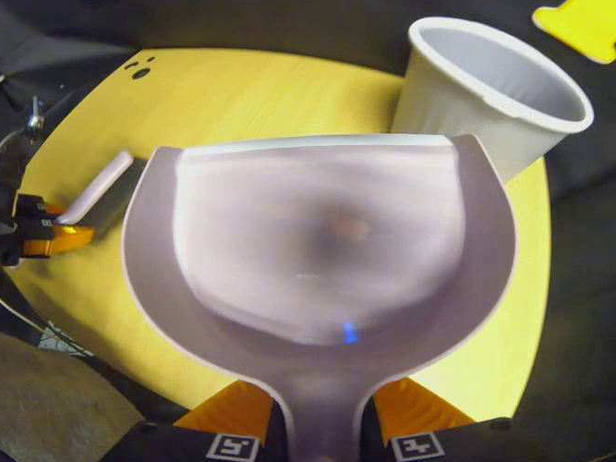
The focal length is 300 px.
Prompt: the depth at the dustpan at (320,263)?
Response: 17.2 cm, roughly.

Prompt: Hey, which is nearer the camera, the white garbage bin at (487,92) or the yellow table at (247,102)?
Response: The white garbage bin is in front.

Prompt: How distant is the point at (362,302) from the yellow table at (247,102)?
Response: roughly 47.0 cm

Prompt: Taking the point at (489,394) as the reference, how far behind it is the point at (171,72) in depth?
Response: Something like 23.9 cm.

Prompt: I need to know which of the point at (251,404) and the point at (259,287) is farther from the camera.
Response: That would be the point at (259,287).

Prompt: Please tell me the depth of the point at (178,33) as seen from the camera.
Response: Close to 52.0 cm.

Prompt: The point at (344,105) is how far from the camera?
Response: I'd estimate 47.4 cm.

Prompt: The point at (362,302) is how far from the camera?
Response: 16.2 cm, roughly.

